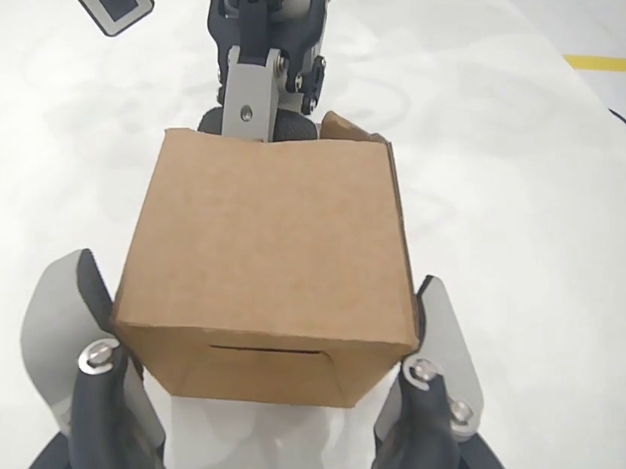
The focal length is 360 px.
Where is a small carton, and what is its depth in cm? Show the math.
Position in the image: (266, 238)
Edge pixels: (126, 259), (411, 278)
Size in the image = sqrt((411 - 126)^2 + (278 - 259)^2) = 286 px
Physical size ≈ 7.7 cm
Depth = focal length * physical size / size in the image = 360 * 7.7 / 286 = 9.7 cm
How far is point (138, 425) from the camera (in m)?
0.080
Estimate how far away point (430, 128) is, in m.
0.262
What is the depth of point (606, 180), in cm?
24.0
